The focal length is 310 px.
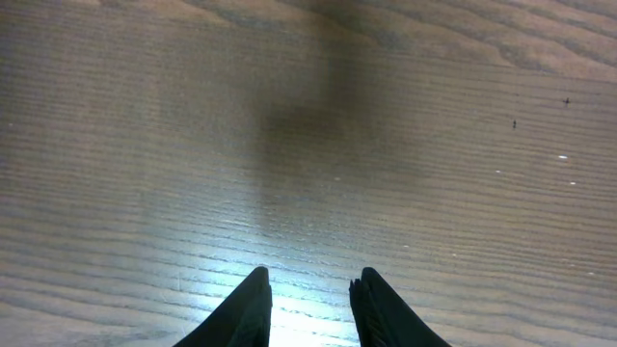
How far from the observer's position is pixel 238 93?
183 millimetres

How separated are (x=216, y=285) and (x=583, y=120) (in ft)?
0.821

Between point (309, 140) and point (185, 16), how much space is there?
0.336 feet

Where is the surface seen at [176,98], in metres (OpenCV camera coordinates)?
(-0.077, -0.044, 0.181)

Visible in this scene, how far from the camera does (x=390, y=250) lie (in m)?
0.189

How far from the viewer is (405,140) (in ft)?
0.623

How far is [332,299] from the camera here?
18.6 centimetres

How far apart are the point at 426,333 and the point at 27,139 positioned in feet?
0.727

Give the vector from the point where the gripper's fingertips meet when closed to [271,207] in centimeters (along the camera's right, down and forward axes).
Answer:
(-2.2, -1.4, 8.9)

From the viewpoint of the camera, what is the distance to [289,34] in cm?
18.6

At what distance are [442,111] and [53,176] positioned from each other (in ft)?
0.757

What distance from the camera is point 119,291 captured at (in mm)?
178

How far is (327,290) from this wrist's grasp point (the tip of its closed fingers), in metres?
0.098

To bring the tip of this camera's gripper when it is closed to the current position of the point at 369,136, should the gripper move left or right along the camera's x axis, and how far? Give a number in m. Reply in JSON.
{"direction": "right", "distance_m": 0.037}

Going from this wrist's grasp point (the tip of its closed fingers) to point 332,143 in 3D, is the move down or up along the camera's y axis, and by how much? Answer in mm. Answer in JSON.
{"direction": "up", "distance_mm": 52}

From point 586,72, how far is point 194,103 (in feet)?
0.805

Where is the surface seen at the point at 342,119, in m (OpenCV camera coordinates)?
(0.019, -0.033, 0.187)

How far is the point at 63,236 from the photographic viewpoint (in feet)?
0.577

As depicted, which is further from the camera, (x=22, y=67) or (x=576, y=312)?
(x=576, y=312)

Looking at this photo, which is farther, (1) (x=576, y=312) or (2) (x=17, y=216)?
(1) (x=576, y=312)

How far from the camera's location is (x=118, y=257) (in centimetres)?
17.8

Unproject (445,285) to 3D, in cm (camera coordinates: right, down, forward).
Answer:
(8.3, 6.9, 19.1)

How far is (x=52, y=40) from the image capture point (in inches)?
6.95
